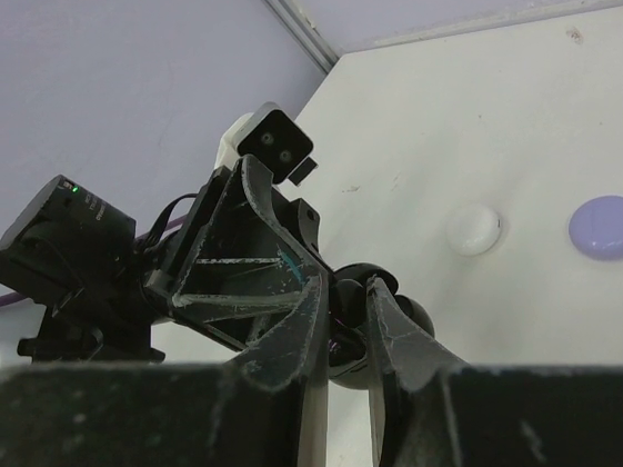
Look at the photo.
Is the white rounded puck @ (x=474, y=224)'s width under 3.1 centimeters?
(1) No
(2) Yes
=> (1) No
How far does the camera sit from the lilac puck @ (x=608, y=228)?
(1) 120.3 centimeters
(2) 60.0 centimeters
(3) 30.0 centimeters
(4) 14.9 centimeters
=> (3) 30.0 centimeters
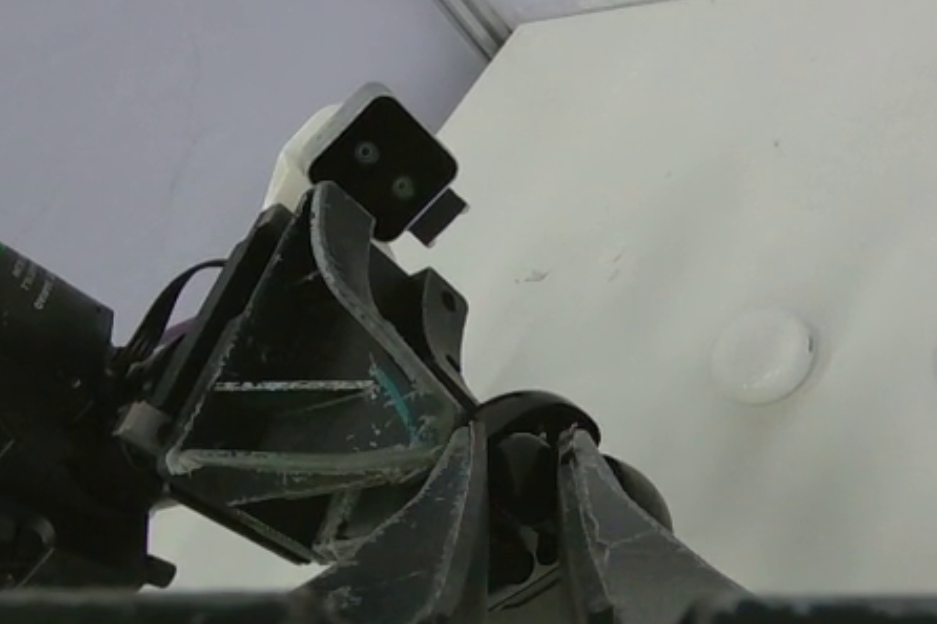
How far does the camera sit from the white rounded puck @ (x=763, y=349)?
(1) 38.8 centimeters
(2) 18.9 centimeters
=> (1) 38.8 centimeters
